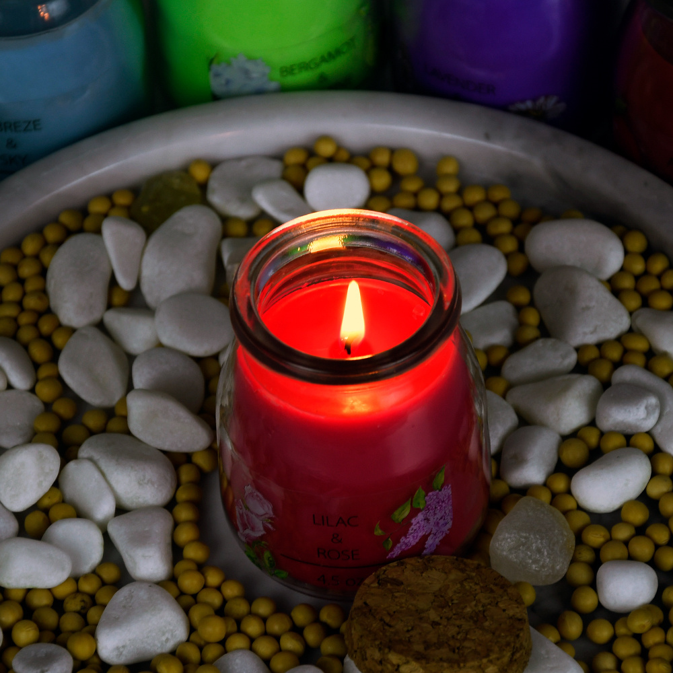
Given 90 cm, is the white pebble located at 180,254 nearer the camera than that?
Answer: Yes.
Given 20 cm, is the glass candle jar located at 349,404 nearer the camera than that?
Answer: No.
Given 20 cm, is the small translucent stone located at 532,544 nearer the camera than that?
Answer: No.
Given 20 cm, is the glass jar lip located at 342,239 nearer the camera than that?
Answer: No.
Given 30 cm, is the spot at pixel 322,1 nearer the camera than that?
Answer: No.
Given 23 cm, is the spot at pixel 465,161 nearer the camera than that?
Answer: No.
